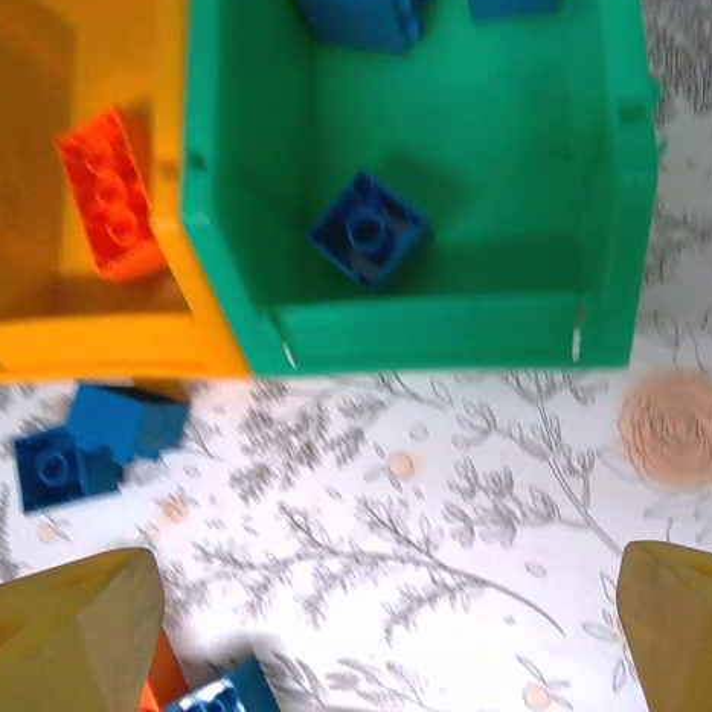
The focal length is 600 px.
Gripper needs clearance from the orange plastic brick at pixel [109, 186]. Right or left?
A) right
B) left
A)
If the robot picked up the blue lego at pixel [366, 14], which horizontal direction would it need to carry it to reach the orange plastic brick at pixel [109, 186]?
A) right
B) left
B)
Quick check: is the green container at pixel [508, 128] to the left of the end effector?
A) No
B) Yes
A)
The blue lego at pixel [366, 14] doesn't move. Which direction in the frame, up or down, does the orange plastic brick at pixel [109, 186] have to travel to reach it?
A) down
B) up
B)
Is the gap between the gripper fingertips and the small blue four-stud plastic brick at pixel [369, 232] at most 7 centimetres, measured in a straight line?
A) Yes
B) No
B)
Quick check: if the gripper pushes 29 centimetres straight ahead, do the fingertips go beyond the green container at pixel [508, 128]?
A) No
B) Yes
B)
